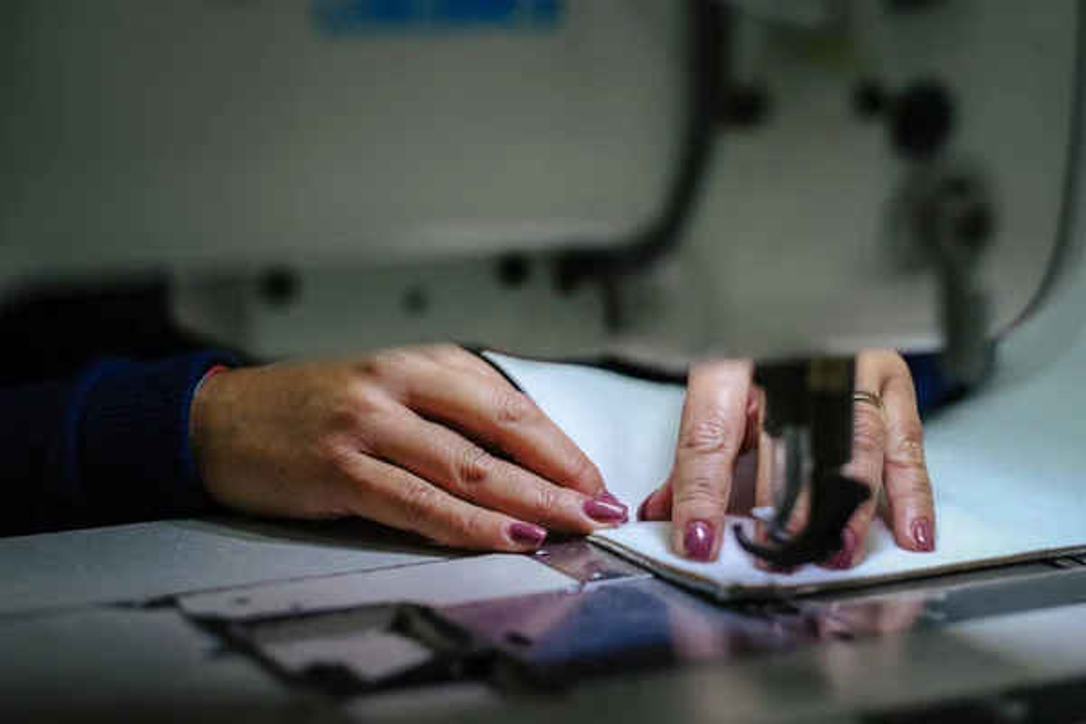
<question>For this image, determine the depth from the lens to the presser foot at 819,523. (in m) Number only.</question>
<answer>0.811</answer>
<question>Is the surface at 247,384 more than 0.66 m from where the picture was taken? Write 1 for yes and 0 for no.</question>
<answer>1</answer>
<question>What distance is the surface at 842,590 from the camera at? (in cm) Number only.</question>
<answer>83.6</answer>
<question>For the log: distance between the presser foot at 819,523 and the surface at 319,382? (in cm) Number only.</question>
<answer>26.6</answer>
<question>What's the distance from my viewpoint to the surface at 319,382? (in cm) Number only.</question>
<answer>99.3</answer>
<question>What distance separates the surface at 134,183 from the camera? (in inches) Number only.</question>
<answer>27.6</answer>
